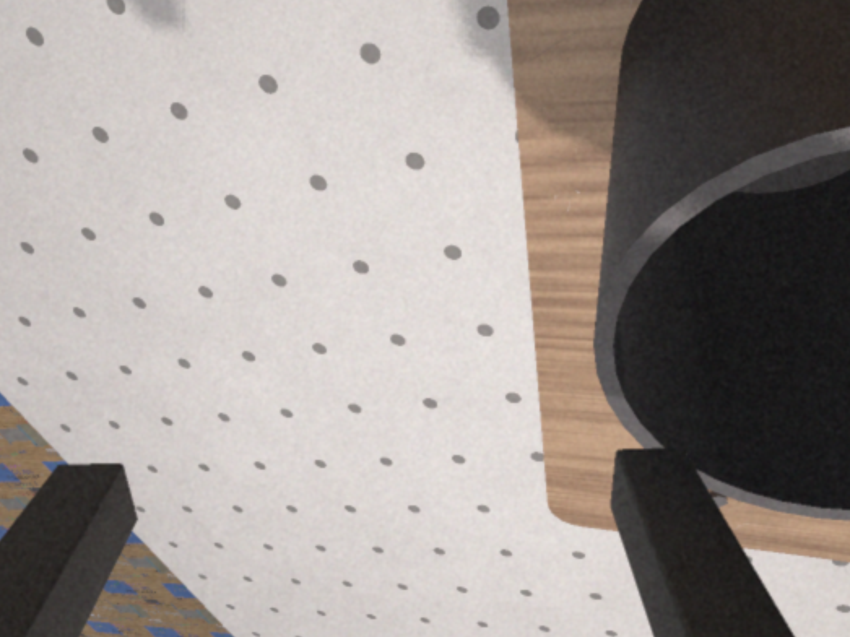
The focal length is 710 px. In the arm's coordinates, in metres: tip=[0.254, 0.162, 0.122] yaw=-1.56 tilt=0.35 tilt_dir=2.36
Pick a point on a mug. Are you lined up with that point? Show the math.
Mug: pixel (798, 257)
Where the gripper would land: (511, 92)
Gap right in the picture ≈ 0.076 m
Gap up in the picture ≈ -0.022 m
Picture right, in the arm's axes = (cos(yaw), sin(yaw)) = (cos(-1.56), sin(-1.56)) = (0.011, -1.000)
Picture up, in the arm's axes = (-sin(yaw), cos(yaw)) = (1.000, 0.011)
Move = gap right × picture right + gap up × picture up = 0.076 × (0.011, -1.000) + (-0.022) × (1.000, 0.011) = (-0.021, -0.076) m
Goal = tip + move = (0.254, 0.162) + (-0.021, -0.076) = (0.233, 0.086) m
Distance to move = √((-0.021)² + (-0.076)²) = 0.079 m
Lined up (within 0.02 m)? 0.079 ≥ 0.02, so no
